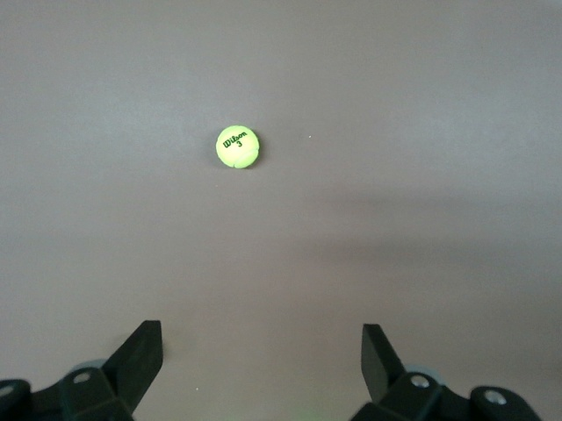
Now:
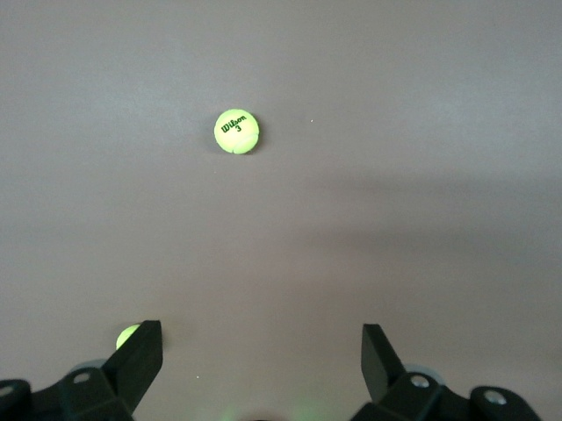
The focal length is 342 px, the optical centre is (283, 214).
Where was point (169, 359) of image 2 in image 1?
[168, 370]
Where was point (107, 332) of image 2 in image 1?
[107, 343]
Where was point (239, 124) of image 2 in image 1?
[240, 140]
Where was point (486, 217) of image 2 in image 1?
[479, 229]
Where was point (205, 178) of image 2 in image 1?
[207, 191]
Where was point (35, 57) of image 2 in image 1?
[46, 76]
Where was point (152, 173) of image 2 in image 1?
[155, 186]
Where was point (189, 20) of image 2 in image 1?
[193, 42]
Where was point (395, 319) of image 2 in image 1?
[392, 330]
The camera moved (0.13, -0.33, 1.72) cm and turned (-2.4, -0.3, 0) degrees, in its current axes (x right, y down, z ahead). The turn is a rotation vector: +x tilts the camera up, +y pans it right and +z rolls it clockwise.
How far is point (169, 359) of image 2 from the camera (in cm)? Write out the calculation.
Same point in image 1: (168, 370)
Lens distortion: small
With the camera's turn undone = (168, 370) rotated by (2.4, 0.3, 0) degrees = (172, 353)
Parallax in y = 353 - 359 = -6 px, too small to triangulate
Depth ≈ 65.3 cm
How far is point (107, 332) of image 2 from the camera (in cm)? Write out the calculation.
Same point in image 1: (107, 343)
Lens distortion: small
With the camera's turn undone = (107, 343) rotated by (2.4, 0.3, 0) degrees = (112, 327)
Parallax in x = 112 - 107 = 5 px, too small to triangulate
Depth ≈ 64.0 cm
